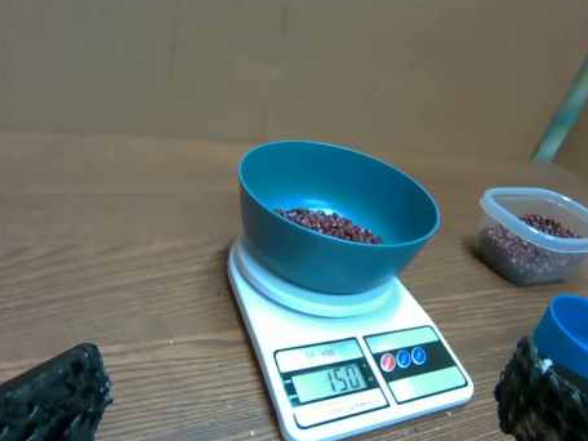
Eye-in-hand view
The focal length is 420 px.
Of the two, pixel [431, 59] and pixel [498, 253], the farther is pixel [431, 59].
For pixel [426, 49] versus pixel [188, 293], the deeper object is pixel [426, 49].
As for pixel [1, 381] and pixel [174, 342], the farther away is pixel [174, 342].
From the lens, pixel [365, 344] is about 12.3 inches away.
